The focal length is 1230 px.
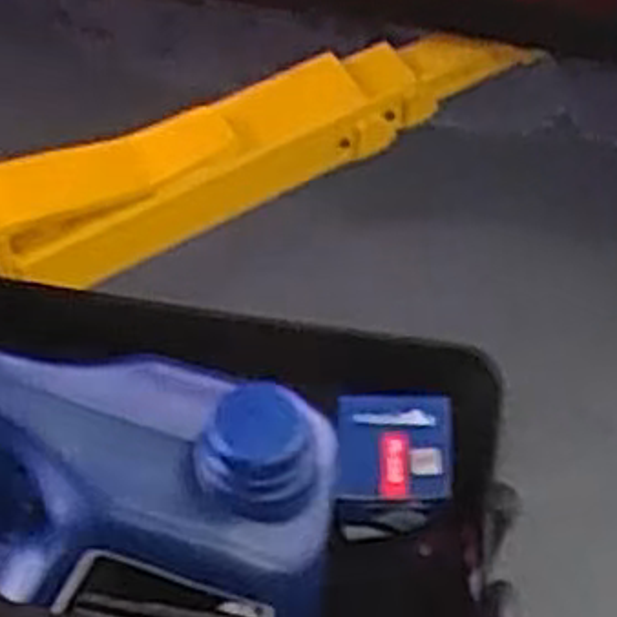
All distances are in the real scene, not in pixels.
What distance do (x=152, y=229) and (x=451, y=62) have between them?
424mm

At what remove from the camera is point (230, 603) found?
613 millimetres

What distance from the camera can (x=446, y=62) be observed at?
4.933 feet

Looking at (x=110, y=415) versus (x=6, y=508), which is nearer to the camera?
(x=110, y=415)

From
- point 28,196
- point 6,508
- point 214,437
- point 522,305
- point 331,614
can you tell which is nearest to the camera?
point 214,437

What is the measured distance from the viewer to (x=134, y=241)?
4.609 ft

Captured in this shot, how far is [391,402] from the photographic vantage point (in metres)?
0.781

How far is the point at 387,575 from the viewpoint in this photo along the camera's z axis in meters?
0.775

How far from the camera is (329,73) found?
1460 millimetres

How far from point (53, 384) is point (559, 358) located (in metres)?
1.457

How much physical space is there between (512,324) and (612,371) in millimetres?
175

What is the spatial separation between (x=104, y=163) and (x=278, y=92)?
0.726 ft

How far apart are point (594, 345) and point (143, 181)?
2.878 ft

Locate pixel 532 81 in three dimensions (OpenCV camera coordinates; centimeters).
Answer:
(31.9, -32.4, 173.7)

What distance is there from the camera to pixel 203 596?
0.606 m

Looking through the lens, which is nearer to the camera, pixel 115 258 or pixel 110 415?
pixel 110 415

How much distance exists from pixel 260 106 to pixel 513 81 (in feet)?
1.582

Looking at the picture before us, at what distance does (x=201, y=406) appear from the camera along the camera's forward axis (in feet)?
1.954

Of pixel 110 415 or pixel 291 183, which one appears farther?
pixel 291 183

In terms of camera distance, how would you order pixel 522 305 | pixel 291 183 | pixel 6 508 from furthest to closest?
pixel 522 305 > pixel 291 183 > pixel 6 508

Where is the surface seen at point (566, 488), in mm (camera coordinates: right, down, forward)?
(413, 287, 1969)

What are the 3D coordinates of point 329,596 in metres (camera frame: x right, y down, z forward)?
(0.013, 0.179, 0.774)

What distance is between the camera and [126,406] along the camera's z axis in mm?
595
